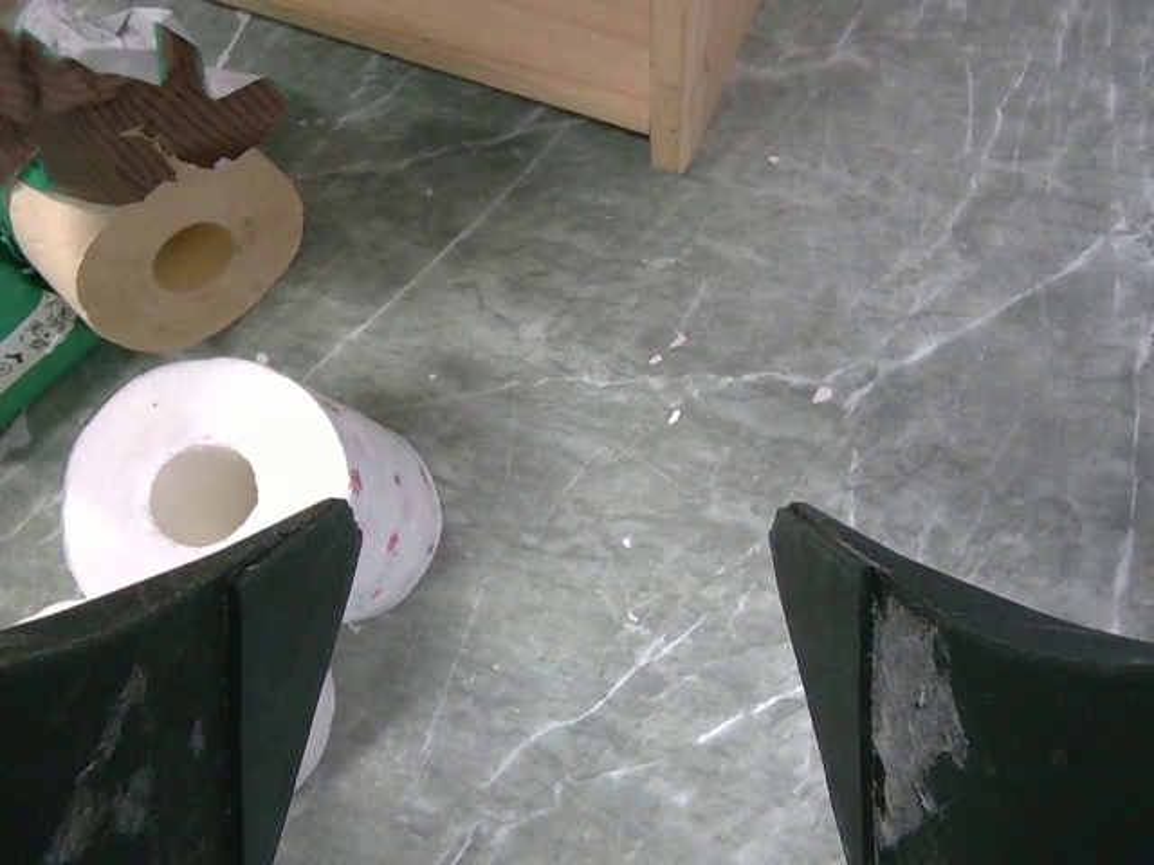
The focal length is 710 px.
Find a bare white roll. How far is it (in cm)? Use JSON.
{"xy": [206, 451], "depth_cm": 25.9}
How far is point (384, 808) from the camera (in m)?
0.336
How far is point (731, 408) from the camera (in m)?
0.359
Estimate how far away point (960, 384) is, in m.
0.352
